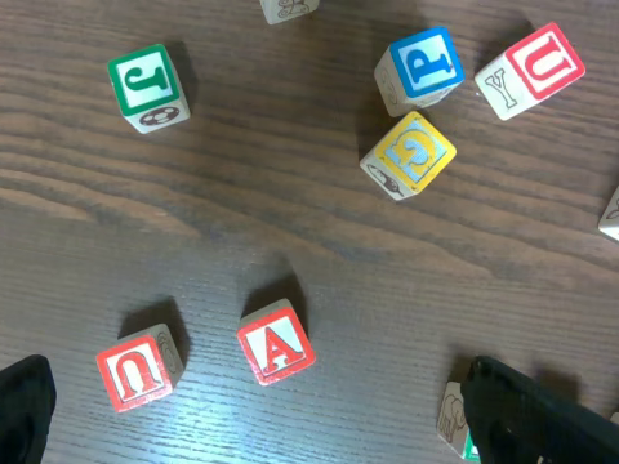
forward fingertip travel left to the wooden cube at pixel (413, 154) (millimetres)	126
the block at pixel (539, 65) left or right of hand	right
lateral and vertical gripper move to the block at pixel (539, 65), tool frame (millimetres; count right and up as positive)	138, 57
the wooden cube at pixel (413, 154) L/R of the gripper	right
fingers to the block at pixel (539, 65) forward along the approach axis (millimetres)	146
